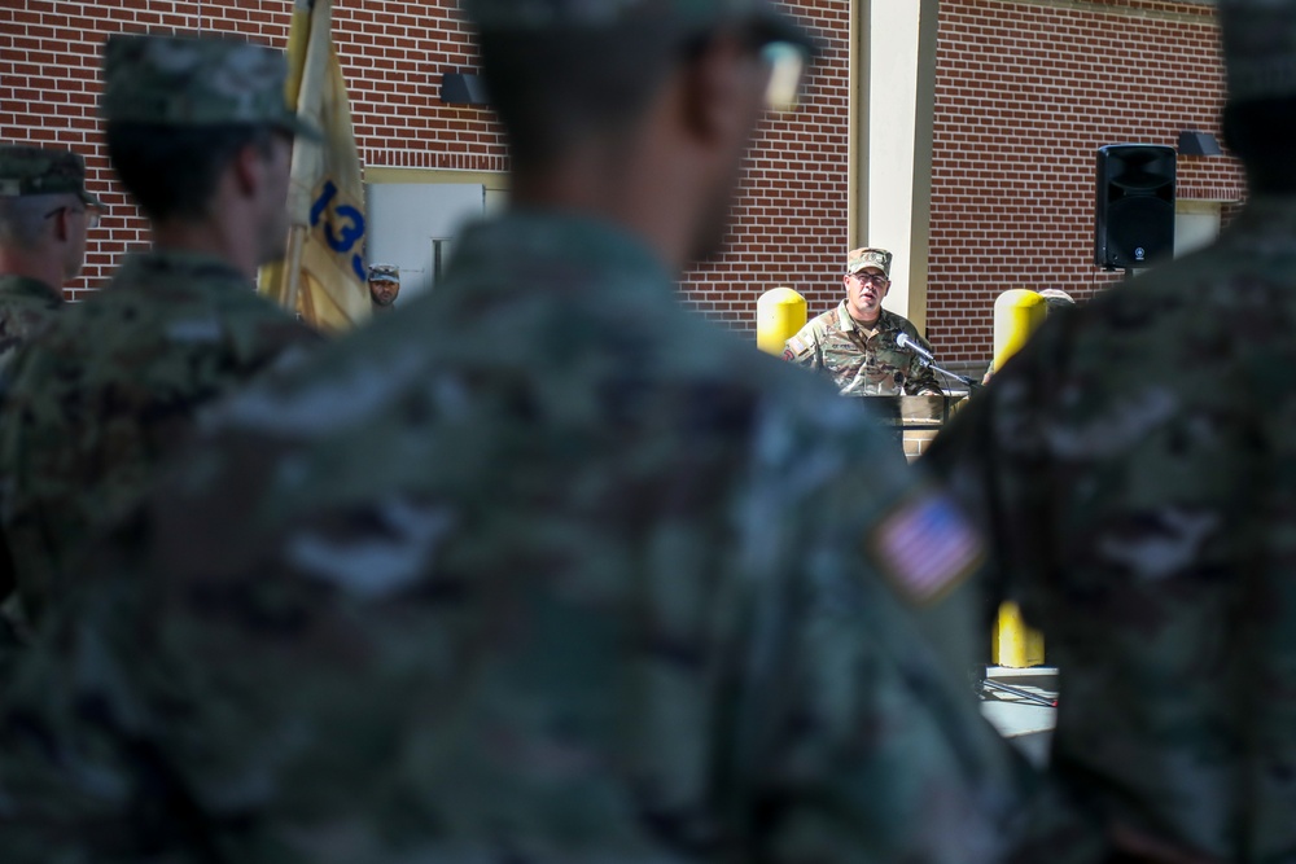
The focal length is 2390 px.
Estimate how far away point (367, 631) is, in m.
3.016
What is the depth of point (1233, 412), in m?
3.417
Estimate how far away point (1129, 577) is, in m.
3.434
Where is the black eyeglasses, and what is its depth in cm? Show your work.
Position in the image: (775, 60)
Edges: (694, 35), (800, 79)
Size in the image = sqrt((800 - 694)^2 + (79 - 35)^2) = 115 px
True size ≈ 14.9 cm
Depth = focal length * true size / size in the image = 2390 * 14.9 / 115 = 309.7 cm
